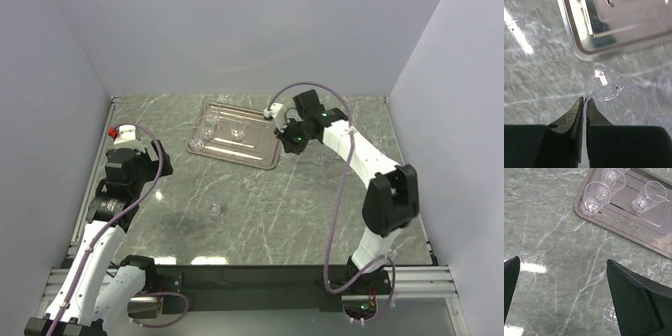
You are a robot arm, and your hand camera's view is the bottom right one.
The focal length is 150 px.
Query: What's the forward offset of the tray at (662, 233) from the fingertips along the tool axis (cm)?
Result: 22.7 cm.
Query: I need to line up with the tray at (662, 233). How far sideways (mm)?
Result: Right: 277 mm.
